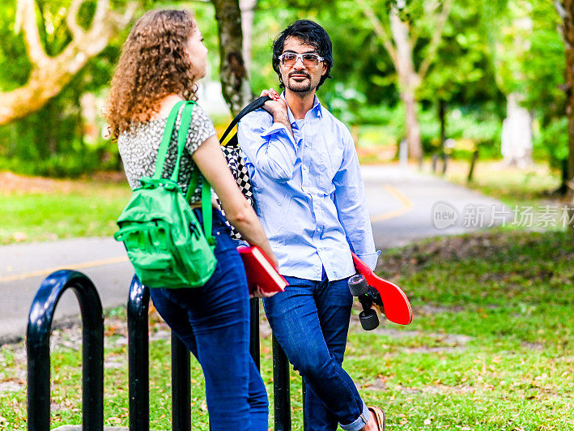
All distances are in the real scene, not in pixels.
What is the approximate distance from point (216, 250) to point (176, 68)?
2.18 ft

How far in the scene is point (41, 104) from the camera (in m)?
45.9

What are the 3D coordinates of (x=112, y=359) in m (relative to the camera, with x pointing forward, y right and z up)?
(12.57, -1.41, -1.16)

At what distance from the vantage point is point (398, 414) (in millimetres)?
9694

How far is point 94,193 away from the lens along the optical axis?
40413 millimetres

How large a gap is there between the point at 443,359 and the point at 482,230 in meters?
15.2

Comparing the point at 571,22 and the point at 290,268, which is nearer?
the point at 290,268

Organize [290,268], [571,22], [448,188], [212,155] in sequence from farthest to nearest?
[448,188] → [571,22] → [290,268] → [212,155]

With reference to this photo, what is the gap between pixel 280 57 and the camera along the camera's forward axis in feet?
22.5

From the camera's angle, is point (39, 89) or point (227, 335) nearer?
point (227, 335)

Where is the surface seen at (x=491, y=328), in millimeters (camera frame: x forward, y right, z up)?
(13982, 1839, -1014)

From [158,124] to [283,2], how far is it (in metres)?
31.0

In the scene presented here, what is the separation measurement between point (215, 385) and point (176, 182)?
0.89m

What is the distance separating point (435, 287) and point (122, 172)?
124 ft

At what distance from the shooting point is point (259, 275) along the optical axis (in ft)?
19.5

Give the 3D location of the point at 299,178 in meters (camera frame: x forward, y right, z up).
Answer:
(6.72, 0.05, 0.16)

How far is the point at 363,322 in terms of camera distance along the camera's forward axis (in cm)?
748

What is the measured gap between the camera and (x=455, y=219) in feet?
101

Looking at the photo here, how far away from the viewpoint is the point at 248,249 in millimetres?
5852

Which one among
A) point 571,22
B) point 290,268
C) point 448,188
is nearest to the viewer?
point 290,268

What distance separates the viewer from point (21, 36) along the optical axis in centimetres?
5048

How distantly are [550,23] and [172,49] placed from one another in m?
33.5

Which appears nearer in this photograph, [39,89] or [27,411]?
[27,411]
